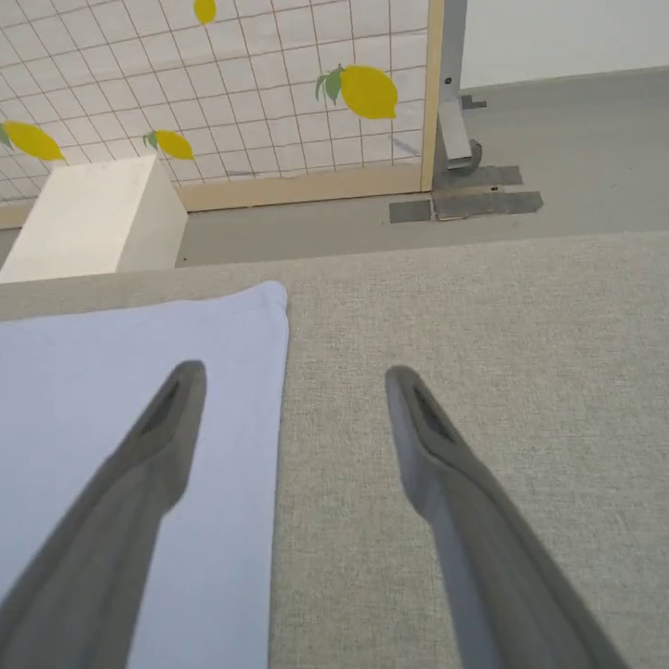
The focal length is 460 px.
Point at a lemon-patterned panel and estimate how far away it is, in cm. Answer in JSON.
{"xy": [101, 74], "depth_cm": 70.1}
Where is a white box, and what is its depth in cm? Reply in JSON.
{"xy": [93, 219], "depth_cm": 76.3}
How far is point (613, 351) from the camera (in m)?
0.25
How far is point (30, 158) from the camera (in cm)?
85.6
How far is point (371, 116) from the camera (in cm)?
72.6
